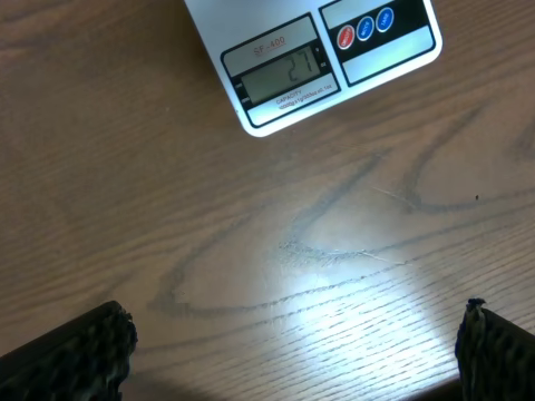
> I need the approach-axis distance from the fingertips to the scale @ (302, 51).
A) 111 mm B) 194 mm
B
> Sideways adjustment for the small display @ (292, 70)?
4 mm left
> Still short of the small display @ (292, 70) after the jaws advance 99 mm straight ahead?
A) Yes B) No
A
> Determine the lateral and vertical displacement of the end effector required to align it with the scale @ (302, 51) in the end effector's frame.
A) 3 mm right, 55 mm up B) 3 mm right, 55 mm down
A
